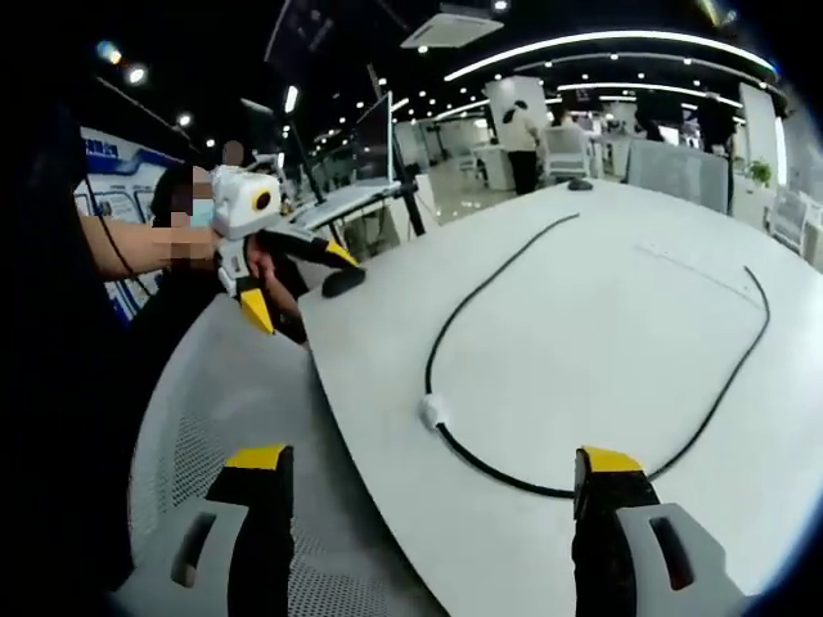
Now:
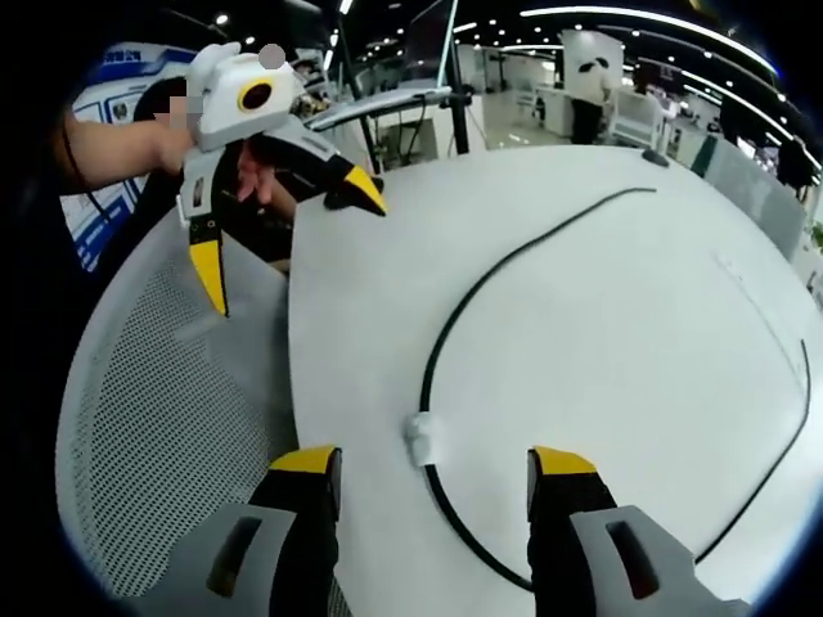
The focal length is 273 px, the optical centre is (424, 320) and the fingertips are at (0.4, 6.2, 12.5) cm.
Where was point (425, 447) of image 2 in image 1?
[434, 414]
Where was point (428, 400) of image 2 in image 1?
[430, 386]
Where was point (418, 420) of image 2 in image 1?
[426, 399]
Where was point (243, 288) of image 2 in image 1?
[275, 363]
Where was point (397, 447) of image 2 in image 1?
[417, 422]
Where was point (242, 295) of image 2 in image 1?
[275, 368]
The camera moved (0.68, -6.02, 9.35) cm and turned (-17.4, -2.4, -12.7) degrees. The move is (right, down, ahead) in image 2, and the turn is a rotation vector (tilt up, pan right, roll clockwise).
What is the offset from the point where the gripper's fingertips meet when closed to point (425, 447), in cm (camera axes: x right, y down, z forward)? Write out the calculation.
Same point in image 1: (434, 414)
Lens distortion: small
Corrected for the turn = (434, 414) rotated by (17.4, 2.4, 12.7) degrees = (434, 329)
Disparity in y = 329 - 447 = -118 px
Pixels from centre = 329 - 320 = 9 px
Depth = (focal length * move down - pixels from centre * move ahead) / disparity = (273 * (-6.02) - 9 * 9.35) / (-118) = (-1643.46 - 84.15) / (-118) = -1727.61 / (-118) = 14.6 cm
Right of the camera ~ 0.1 cm
Down from the camera ~ 7.4 cm
Offset = (right, down, depth) - fingertips = (0.1, 7.4, 14.6) - (0.4, 6.2, 12.5) = (-0.3, 1.2, 2.1) cm
Between the fingers? no
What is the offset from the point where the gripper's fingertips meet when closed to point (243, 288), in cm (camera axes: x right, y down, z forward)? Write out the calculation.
Same point in image 1: (275, 363)
Lens distortion: too large to triangulate
Depth by eye ~ 24.0 cm
Right of the camera ~ -19.0 cm
Down from the camera ~ -3.3 cm
Offset = (right, down, depth) - fingertips = (-19.0, -3.3, 24.0) - (0.4, 6.2, 12.5) = (-19.4, -9.5, 11.5) cm
Between the fingers? no
